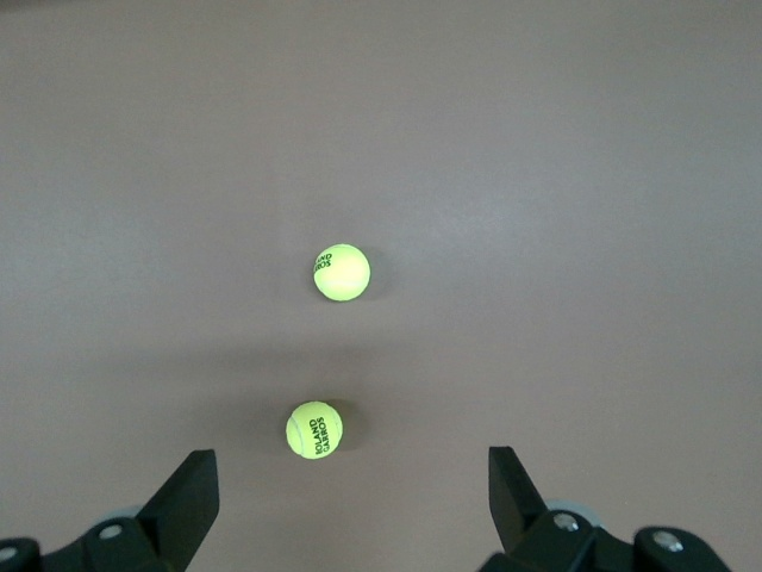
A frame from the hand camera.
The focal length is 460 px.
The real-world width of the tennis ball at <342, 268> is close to 0.07 m.
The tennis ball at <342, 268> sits 0.53 m from the camera.
